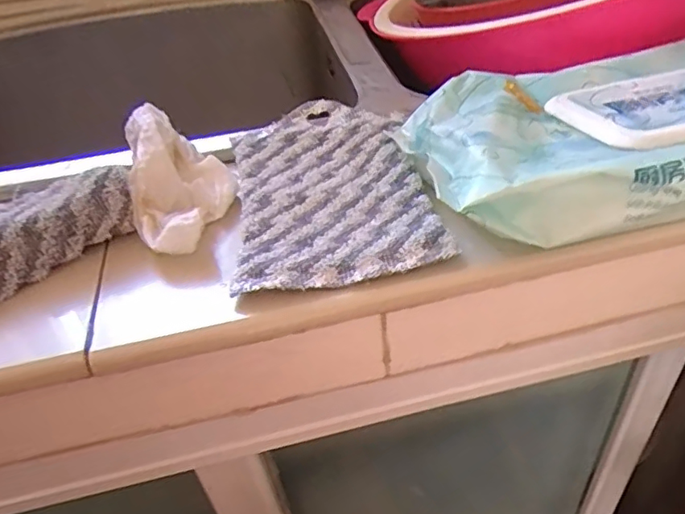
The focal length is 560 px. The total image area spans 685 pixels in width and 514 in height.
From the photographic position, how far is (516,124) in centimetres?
24.6

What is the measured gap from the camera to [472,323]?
0.820ft

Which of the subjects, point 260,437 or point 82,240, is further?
point 260,437

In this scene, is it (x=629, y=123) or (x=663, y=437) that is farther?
(x=663, y=437)

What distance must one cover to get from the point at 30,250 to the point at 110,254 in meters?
0.03

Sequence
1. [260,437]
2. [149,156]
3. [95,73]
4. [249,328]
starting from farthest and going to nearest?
[95,73], [260,437], [149,156], [249,328]

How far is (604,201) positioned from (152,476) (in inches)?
9.37

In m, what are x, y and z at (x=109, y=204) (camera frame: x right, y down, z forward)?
(-0.099, -0.023, 0.247)

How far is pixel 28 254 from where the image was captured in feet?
0.78

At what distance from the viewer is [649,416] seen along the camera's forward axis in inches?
17.59

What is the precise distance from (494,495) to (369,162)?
0.43m

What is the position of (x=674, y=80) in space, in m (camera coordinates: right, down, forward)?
(0.168, -0.089, 0.277)

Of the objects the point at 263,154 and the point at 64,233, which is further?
the point at 263,154

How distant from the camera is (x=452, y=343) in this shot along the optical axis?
256mm

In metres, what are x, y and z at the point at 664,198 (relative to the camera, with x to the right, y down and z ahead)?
(0.122, -0.022, 0.207)

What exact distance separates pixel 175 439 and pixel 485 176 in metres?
0.18

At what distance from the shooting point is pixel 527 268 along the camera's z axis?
0.23 m

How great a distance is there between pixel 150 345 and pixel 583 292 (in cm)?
18.7

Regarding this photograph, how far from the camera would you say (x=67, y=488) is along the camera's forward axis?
26.9 cm

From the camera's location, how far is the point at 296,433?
278 mm

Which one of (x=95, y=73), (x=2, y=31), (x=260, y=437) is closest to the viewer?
(x=260, y=437)

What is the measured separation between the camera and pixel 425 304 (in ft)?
0.77

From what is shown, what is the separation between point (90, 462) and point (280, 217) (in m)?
0.14
